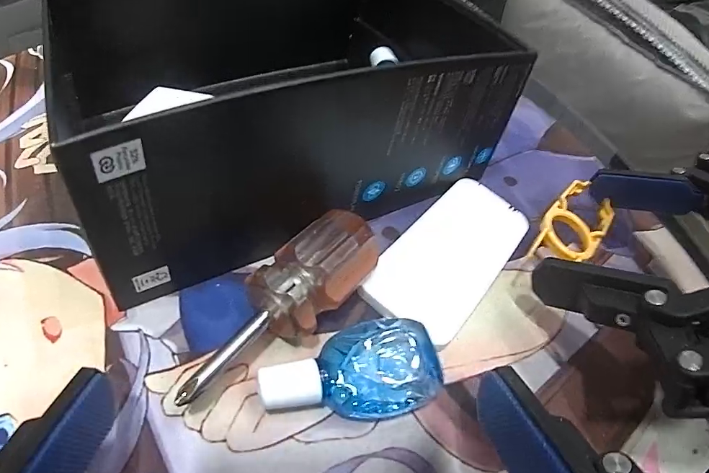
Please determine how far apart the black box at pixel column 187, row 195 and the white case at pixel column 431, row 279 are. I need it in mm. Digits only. 93
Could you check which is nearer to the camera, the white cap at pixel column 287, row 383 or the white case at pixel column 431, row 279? white cap
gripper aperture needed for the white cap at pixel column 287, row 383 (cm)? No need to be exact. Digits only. 2
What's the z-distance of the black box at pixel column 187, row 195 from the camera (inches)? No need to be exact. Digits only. 5
